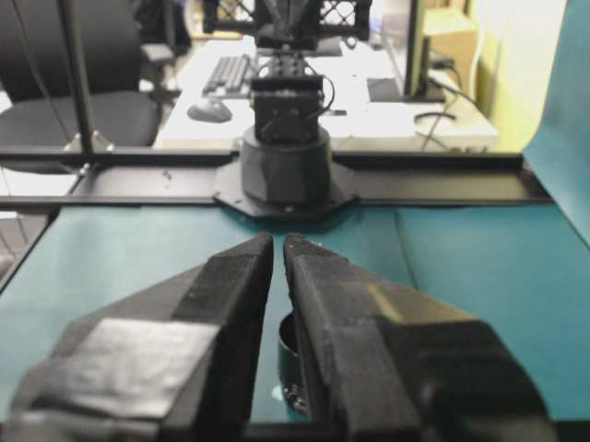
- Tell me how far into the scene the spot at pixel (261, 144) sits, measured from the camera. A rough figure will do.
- 68 cm.
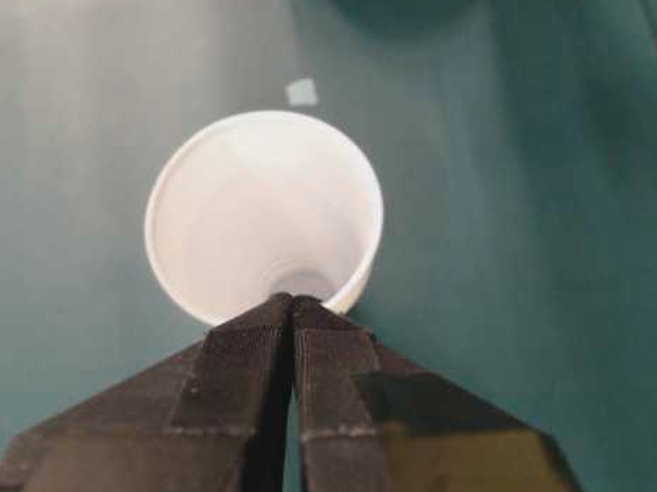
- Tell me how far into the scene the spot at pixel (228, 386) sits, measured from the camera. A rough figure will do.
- 8 cm.
